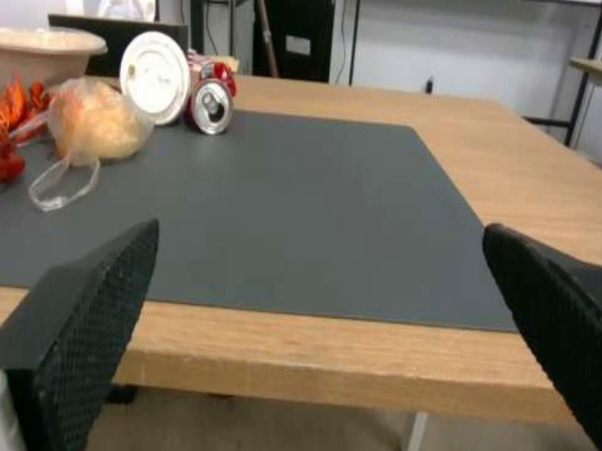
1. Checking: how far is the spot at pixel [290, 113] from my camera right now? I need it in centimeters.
approximately 61.8 centimeters
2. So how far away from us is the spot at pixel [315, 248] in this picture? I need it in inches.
approximately 12.3 inches
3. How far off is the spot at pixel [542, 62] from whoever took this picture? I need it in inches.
approximately 114.8 inches
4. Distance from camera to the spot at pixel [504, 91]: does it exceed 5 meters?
no
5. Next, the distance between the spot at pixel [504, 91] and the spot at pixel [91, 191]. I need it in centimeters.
approximately 322.0 centimeters
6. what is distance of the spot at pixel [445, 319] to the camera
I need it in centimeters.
approximately 25.8 centimeters
